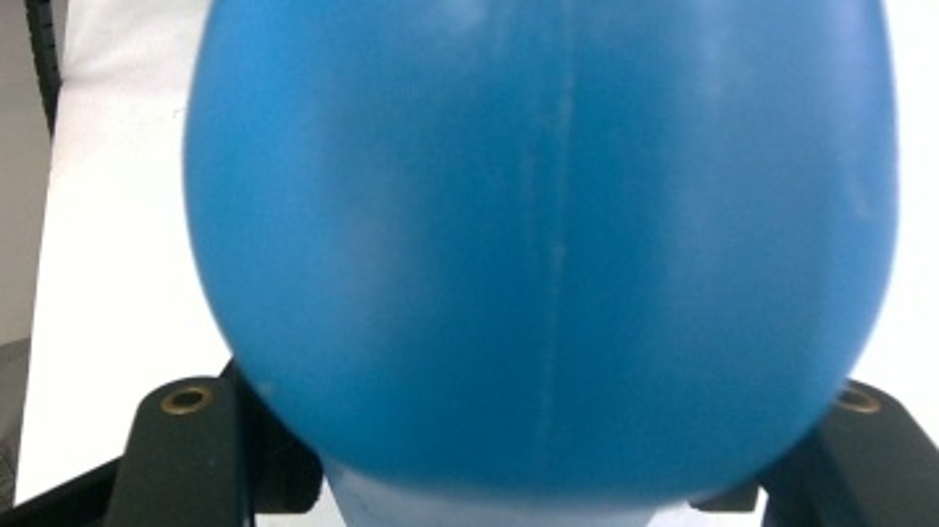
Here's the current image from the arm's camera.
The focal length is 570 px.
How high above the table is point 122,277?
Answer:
about 0.0 cm
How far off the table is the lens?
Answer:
about 18.6 cm
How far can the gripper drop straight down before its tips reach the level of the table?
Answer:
about 9.0 cm
